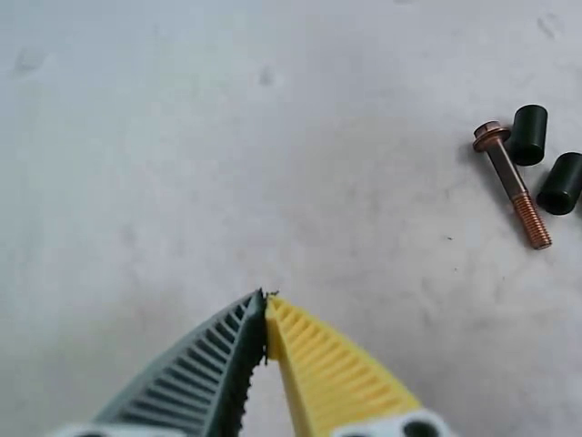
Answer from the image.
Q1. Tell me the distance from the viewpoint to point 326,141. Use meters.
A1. From the lens, point 326,141 is about 0.244 m away.

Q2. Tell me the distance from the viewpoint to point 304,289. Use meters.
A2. From the lens, point 304,289 is about 0.199 m away.

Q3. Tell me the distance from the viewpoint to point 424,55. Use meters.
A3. From the lens, point 424,55 is about 0.279 m away.

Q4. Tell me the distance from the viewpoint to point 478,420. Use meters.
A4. From the lens, point 478,420 is about 0.169 m away.

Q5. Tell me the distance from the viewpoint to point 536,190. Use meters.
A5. From the lens, point 536,190 is about 0.226 m away.

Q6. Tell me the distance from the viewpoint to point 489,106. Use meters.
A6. From the lens, point 489,106 is about 0.257 m away.

